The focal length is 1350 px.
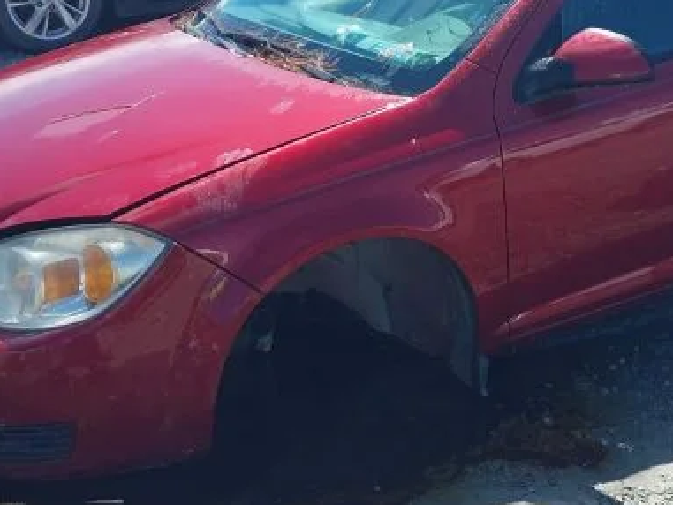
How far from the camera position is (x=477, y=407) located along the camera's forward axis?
13.2 feet

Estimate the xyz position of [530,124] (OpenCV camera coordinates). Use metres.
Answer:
(0.54, -0.36, 3.71)

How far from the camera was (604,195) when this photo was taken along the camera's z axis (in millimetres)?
3889

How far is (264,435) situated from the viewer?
379cm

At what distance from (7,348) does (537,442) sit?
1517 mm

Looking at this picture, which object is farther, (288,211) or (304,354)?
(304,354)

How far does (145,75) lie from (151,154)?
0.63m

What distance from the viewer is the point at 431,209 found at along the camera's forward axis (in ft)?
11.7

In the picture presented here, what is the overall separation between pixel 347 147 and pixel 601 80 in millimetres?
737

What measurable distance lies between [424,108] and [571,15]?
588 mm

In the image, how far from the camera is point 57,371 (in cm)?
326

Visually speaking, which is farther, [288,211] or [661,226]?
[661,226]

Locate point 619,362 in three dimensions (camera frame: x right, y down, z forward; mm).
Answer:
(916, 358, 4345)

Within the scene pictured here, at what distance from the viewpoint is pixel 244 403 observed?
12.1 ft

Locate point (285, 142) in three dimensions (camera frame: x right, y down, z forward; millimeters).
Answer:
(-131, -284, 3460)

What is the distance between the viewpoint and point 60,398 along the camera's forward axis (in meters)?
3.29

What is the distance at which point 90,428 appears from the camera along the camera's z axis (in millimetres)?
3333

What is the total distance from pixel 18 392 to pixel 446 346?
3.99ft

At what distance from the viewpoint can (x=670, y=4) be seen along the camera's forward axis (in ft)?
13.4

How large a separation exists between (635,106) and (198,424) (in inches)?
61.7
